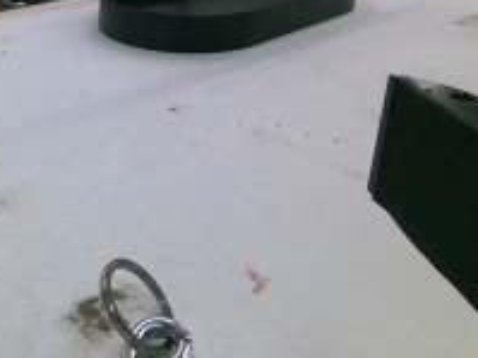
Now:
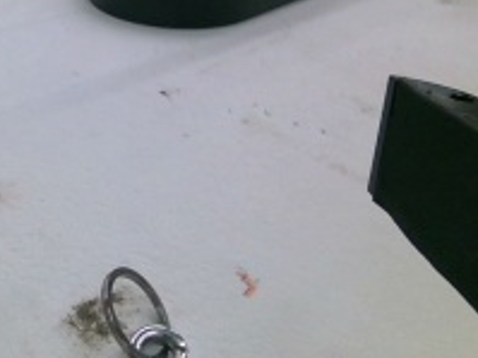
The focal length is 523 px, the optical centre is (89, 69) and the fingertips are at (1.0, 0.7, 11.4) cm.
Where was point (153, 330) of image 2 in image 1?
[156, 323]
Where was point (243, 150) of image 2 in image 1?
[253, 158]
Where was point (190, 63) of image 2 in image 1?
[200, 83]
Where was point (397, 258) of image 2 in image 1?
[412, 257]
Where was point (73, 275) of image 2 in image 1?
[75, 274]
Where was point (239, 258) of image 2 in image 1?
[247, 257]
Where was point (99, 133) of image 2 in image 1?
[106, 145]
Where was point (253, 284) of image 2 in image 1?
[263, 282]
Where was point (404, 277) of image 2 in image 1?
[423, 275]
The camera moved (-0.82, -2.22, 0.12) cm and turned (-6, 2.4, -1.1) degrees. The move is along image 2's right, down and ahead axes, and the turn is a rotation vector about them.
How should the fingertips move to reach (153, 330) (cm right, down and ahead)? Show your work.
Match in image 1: (156, 323)
Lens distortion: small
Corrected for the turn = (156, 323) rotated by (6, -2.4, 1.1) degrees = (127, 258)
Shift in y = 258 − 330 = -72 px
Pixels from centre = 258 − 69 = 189 px
Depth = (focal length × move down − pixels from centre × move ahead) / shift = (523 × (-2.22) − 189 × 0.12) / (-72) = (-1161.06 − 22.68) / (-72) = -1183.74 / (-72) = 16.4 cm
Right of the camera = (x − centre x) × depth / focal length = (153 − 89) × 16.4 / 523 = 2.0 cm
Down from the camera = (y − centre y) × depth / focal length = (330 − 69) × 16.4 / 523 = 8.2 cm
From the fingertips = (right, down, depth) − fingertips = (2.0, 8.2, 16.4) − (1.0, 0.7, 11.4) = (1.0, 7.5, 5.0) cm
Would the fingertips close on that exact spot? no
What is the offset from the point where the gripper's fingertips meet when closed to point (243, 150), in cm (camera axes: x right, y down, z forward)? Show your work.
Match in image 1: (253, 158)
Lens distortion: small
Corrected for the turn = (253, 158) rotated by (6, -2.4, 1.1) degrees = (226, 105)
Shift in y = 105 − 150 = -45 px
Pixels from centre = 105 − 69 = 36 px
Depth = (focal length × move down − pixels from centre × move ahead) / shift = (523 × (-2.22) − 36 × 0.12) / (-45) = (-1161.06 − 4.32) / (-45) = -1165.38 / (-45) = 25.9 cm
Right of the camera = (x − centre x) × depth / focal length = (243 − 89) × 25.9 / 523 = 7.6 cm
Down from the camera = (y − centre y) × depth / focal length = (150 − 69) × 25.9 / 523 = 4.0 cm
From the fingertips = (right, down, depth) − fingertips = (7.6, 4.0, 25.9) − (1.0, 0.7, 11.4) = (6.6, 3.3, 14.5) cm
Would the fingertips close on that exact spot? no
